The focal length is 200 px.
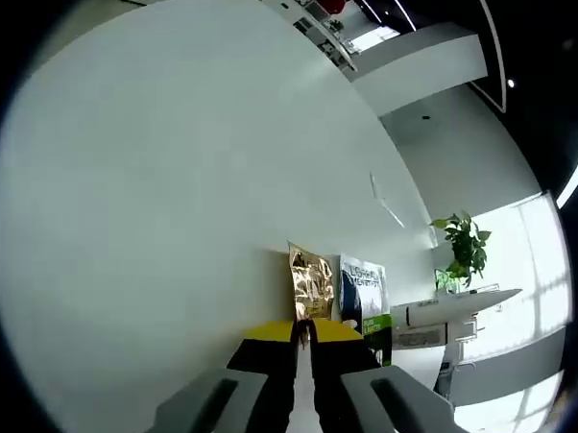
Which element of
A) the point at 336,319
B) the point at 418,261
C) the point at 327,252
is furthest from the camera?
the point at 418,261

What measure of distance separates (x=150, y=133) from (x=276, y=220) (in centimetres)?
9.5

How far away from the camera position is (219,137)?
118 mm

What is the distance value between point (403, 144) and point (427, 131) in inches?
17.95

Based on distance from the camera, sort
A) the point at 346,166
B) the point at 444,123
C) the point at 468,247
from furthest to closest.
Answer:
the point at 444,123 → the point at 468,247 → the point at 346,166

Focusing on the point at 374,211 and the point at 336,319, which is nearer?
the point at 336,319

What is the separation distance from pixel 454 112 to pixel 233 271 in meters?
3.469

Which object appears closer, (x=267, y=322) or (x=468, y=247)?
(x=267, y=322)

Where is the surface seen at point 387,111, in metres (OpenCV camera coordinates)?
(1.287, -1.425, 2.229)

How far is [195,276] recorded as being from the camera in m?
0.083

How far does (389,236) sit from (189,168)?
30.6 centimetres

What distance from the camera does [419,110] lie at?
94.72 inches

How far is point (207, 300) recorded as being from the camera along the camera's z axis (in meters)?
0.083

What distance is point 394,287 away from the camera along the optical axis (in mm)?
258

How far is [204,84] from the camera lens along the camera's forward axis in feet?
0.391

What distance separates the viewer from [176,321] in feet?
0.224

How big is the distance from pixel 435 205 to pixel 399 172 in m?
1.943

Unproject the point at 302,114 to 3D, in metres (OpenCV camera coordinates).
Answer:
(0.015, -0.118, 0.214)

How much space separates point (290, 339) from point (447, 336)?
198 mm

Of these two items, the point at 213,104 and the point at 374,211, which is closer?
the point at 213,104

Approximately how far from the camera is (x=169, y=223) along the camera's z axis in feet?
0.267

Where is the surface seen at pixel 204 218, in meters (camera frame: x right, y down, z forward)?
(-0.042, 0.001, 0.096)

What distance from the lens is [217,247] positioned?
96 millimetres
